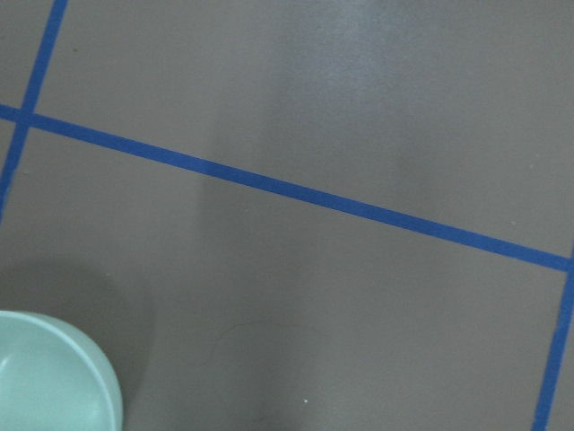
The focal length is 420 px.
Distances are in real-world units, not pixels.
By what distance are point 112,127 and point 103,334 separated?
0.146m

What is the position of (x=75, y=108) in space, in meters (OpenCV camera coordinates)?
(-0.149, -0.076, 0.295)

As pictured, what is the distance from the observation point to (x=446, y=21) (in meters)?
0.296

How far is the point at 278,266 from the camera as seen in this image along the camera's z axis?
0.950 feet

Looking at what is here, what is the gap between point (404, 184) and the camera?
291mm

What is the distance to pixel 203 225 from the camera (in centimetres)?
29.1

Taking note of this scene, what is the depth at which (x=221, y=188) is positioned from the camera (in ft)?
0.959

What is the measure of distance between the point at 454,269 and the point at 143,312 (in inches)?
8.60

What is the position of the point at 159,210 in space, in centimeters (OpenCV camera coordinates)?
(-8.9, -0.3, 29.2)

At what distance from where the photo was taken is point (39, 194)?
29.3 cm

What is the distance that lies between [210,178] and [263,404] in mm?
161

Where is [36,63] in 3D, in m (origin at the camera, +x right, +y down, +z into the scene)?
(-0.179, -0.109, 0.297)

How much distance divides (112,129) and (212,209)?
9.1 centimetres

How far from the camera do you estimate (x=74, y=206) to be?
292 millimetres

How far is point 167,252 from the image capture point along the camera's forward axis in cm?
29.1

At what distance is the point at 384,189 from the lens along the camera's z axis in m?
0.291

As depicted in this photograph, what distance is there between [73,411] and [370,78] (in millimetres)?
309

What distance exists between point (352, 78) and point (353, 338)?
0.182 metres
